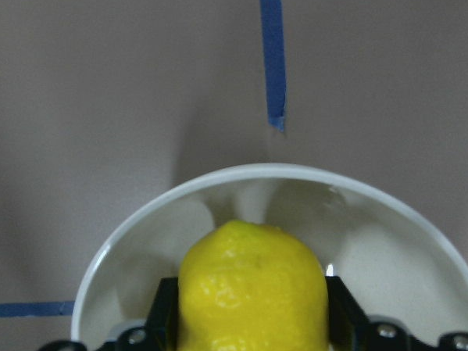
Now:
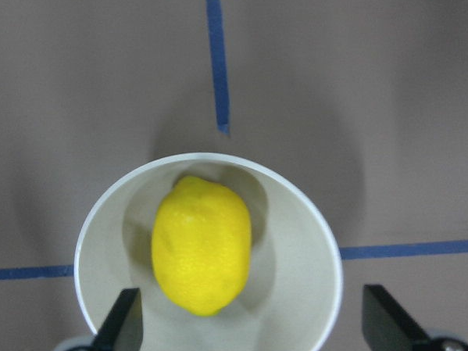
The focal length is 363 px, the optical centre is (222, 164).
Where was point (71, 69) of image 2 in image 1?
[64, 40]
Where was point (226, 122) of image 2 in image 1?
[282, 113]
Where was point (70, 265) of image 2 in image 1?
[68, 301]
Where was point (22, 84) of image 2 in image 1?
out of view
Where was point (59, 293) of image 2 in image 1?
[55, 336]
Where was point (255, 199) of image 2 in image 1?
[318, 219]
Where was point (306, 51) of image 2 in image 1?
[401, 13]
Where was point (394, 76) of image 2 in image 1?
out of view
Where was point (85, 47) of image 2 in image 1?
[84, 8]
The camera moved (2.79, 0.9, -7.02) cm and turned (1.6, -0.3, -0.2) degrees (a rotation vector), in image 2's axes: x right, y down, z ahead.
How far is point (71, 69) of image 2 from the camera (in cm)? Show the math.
In image 1: (64, 40)
Lens distortion: small
Corrected for the turn = (64, 40) rotated by (-1.6, 0.3, 0.2) degrees = (68, 51)
Shift in y = 51 - 69 = -18 px
Pixels from centre = 51 - 164 = -113 px
Depth = (focal length * move down - pixels from centre * move ahead) / shift = (363 * 0.9 - (-113) * (-7.02)) / (-18) = (326.7 - 793.26) / (-18) = -466.56 / (-18) = 25.9 cm
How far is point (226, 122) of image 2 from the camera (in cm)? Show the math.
In image 1: (282, 113)
Lens distortion: small
Corrected for the turn = (282, 113) rotated by (-1.6, 0.3, 0.2) degrees = (284, 123)
Shift in x = 284 - 226 = 58 px
Pixels from centre = 284 - 222 = 62 px
Depth = (focal length * move right - pixels from centre * move ahead) / shift = (363 * 2.79 - 62 * (-7.02)) / 58 = (1012.77 - (-435.24)) / 58 = 1448.01 / 58 = 25.0 cm
